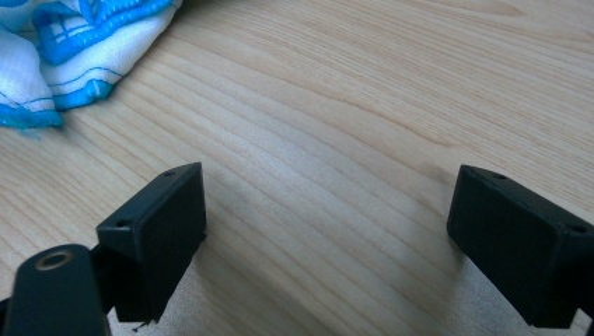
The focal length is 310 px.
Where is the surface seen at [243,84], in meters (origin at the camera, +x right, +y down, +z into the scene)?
(-0.023, -0.036, 0.130)

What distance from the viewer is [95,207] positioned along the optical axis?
105 mm

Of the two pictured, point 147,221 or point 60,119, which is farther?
point 60,119

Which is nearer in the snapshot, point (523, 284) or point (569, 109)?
point (523, 284)

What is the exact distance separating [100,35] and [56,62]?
0.021 meters

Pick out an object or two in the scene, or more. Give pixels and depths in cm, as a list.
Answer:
- cloth (63, 49): 12.7 cm

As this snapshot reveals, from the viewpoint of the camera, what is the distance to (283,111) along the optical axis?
4.86 inches

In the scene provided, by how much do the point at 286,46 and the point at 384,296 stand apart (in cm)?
11.1

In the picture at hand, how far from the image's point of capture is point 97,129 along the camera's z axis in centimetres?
12.1

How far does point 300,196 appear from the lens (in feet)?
0.350

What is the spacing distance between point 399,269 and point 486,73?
9.6cm

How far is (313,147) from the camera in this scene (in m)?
0.116

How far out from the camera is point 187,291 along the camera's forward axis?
0.304ft

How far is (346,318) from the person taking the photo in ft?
0.292

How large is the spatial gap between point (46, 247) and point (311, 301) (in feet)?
0.290

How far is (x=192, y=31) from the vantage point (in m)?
0.146

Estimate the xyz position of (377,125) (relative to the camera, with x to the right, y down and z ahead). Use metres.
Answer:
(0.032, -0.017, 0.120)

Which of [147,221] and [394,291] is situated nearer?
[147,221]
